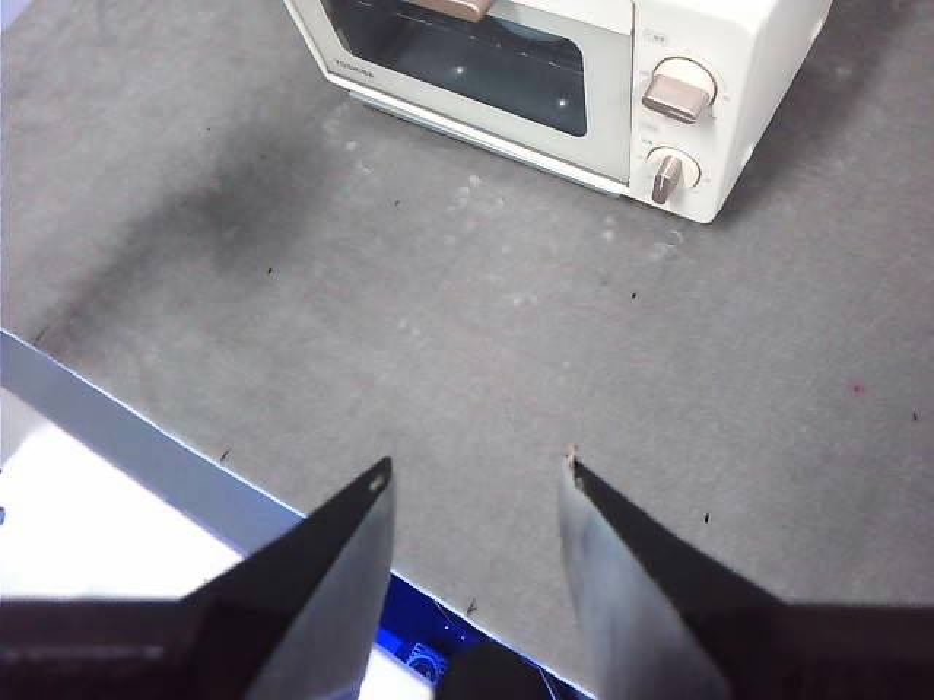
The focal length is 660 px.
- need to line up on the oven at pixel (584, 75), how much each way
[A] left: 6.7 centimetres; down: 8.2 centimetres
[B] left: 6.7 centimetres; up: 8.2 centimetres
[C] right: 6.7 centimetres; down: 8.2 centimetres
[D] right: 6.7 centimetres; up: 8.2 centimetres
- [D] right: 6.7 centimetres; up: 8.2 centimetres
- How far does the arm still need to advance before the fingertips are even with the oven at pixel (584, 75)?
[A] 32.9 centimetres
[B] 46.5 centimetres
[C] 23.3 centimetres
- [A] 32.9 centimetres
